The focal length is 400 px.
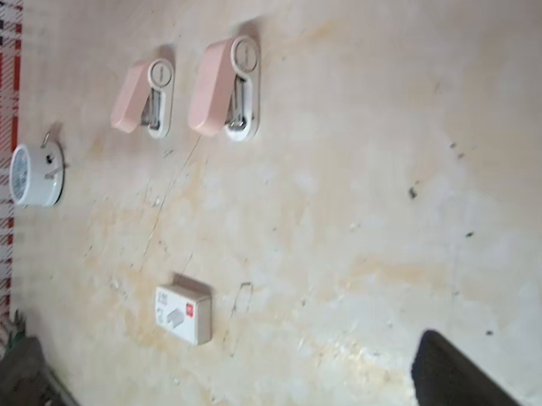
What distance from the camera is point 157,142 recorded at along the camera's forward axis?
359 mm

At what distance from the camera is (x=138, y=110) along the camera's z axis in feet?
1.047

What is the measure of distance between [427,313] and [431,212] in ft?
0.147

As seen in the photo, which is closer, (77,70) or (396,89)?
(396,89)

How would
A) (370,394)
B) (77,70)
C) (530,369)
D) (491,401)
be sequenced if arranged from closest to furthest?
(491,401) < (530,369) < (370,394) < (77,70)

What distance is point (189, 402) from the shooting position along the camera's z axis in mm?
342

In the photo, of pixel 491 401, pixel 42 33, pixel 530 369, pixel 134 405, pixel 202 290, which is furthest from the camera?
pixel 42 33

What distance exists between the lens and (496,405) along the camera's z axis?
80mm

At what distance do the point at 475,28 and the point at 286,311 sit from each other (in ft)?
0.593

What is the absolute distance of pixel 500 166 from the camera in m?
0.180

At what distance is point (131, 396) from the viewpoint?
408 millimetres

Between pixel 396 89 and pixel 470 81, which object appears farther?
pixel 396 89

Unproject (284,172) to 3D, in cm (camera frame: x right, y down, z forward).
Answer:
(0.8, -2.0, 25.9)

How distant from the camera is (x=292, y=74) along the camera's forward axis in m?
0.249

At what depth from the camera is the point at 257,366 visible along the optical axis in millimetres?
286

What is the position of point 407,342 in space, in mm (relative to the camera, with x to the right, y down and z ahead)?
(65, 61, 214)

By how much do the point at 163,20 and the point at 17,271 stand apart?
0.561 metres

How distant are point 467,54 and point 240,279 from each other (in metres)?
0.193

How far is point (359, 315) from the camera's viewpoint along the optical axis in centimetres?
23.1

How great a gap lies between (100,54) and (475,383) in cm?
47.0

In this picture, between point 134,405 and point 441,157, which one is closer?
point 441,157

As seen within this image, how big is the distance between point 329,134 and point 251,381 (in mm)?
169

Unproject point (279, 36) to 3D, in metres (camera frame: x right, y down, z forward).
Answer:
(0.005, -0.105, 0.254)
